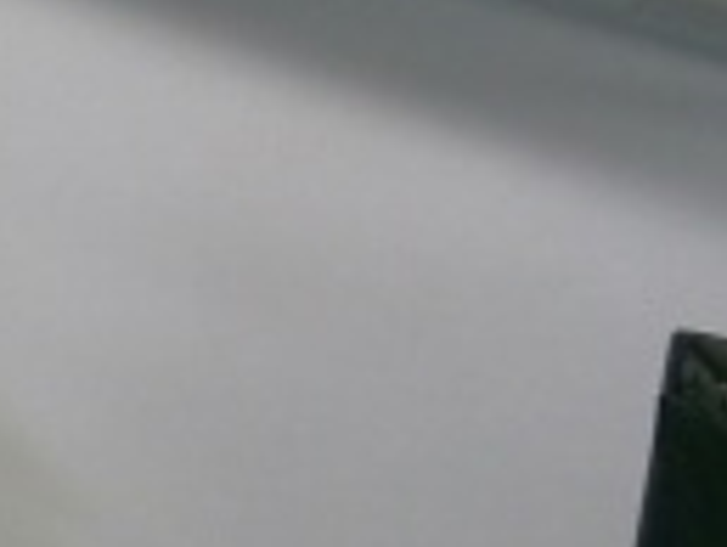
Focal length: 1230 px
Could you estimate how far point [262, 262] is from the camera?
roughly 20.8cm

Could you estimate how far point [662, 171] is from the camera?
roughly 22.6cm

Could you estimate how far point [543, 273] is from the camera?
roughly 20.9cm

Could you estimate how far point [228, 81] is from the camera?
roughly 23.7cm

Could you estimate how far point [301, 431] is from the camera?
roughly 18.6cm

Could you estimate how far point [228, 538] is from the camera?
roughly 17.3cm

